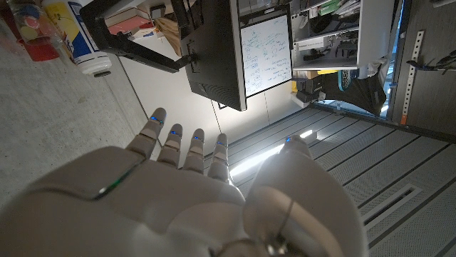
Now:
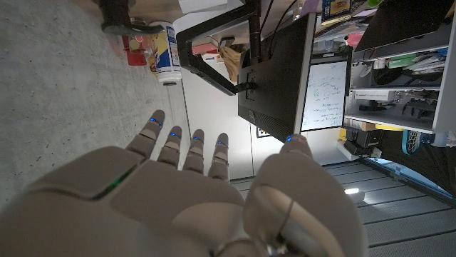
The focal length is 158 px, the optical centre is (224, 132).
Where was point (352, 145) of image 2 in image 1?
[302, 95]
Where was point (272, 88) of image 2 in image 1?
[212, 57]
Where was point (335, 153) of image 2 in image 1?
[291, 105]
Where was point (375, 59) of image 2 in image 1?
[309, 8]
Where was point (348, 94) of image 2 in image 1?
[293, 47]
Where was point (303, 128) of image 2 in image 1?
[259, 89]
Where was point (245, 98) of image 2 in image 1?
[192, 72]
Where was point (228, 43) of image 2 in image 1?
[162, 13]
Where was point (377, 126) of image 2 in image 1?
[319, 72]
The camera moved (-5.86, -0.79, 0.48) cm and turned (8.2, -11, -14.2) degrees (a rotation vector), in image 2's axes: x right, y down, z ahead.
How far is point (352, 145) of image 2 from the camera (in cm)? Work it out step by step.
In image 1: (302, 95)
Lens distortion: small
With the camera's turn undone = (302, 95) rotated by (-8.2, 11, 14.2) degrees = (347, 141)
Parallax in x = 347 − 352 = -5 px, too small to triangulate
Estimated depth ≈ 213.4 cm
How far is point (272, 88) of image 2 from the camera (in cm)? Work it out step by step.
In image 1: (212, 57)
Lens distortion: small, but non-square pixels can throw off triangulation
Estimated depth ≈ 60.3 cm
